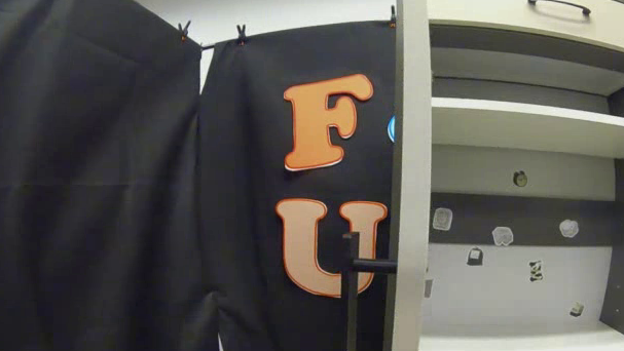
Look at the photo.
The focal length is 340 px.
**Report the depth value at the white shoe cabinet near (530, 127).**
Maybe 431 mm.

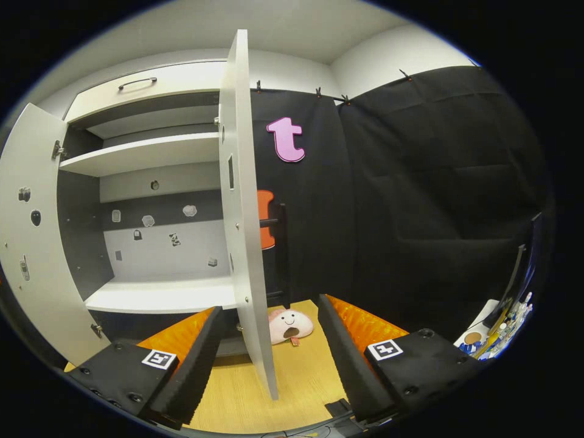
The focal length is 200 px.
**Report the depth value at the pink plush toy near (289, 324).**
Maybe 661 mm.

